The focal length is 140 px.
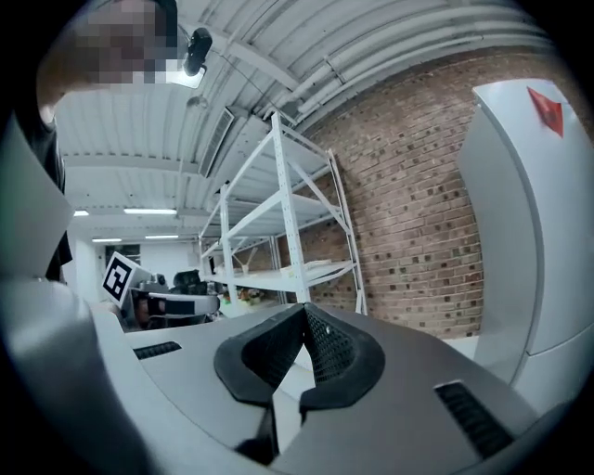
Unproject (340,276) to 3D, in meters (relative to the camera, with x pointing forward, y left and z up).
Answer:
(1.188, -0.326, -0.360)

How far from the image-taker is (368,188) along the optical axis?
1003 millimetres

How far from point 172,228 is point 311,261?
567.0 cm

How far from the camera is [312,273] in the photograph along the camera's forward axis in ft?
2.408

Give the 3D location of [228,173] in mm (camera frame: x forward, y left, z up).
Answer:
(1980, 1188, 995)

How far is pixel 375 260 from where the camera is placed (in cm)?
98.3

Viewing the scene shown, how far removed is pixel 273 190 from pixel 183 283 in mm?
1420

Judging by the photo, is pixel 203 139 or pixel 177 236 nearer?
pixel 203 139

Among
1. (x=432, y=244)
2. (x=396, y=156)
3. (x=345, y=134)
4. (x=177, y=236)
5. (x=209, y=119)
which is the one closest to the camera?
(x=432, y=244)

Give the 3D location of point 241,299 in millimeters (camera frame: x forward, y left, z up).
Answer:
(1672, 810, -833)

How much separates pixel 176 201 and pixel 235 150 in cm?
263.3

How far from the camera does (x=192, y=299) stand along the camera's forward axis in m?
0.161

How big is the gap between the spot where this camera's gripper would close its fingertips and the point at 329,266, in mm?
832

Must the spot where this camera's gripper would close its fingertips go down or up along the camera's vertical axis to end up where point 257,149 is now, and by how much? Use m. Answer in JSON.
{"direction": "up", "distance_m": 0.626}

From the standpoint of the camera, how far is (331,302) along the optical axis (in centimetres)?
124.2

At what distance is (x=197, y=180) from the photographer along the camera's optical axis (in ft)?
7.673

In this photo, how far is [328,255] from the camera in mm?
1270

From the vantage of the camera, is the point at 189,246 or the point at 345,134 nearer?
the point at 345,134

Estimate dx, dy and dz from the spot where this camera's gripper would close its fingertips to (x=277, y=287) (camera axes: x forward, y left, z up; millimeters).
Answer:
(572, 125, -205)

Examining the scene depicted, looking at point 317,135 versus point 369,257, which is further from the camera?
point 317,135

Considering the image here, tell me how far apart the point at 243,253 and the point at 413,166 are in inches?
104.14

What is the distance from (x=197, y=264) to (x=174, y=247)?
1.303 meters

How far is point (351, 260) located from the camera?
3.657ft

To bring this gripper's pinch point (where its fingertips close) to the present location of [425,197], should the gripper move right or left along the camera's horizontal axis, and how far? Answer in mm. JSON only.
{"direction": "right", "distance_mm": 814}

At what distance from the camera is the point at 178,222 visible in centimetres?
394.7

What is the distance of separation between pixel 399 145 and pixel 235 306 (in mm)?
1958

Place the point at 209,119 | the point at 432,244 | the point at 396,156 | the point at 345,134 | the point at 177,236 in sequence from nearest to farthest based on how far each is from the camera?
the point at 432,244 → the point at 396,156 → the point at 345,134 → the point at 209,119 → the point at 177,236
